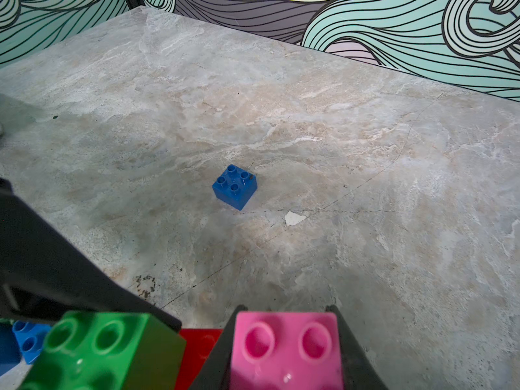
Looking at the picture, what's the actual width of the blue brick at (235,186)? I'd put it at 1.4 in.
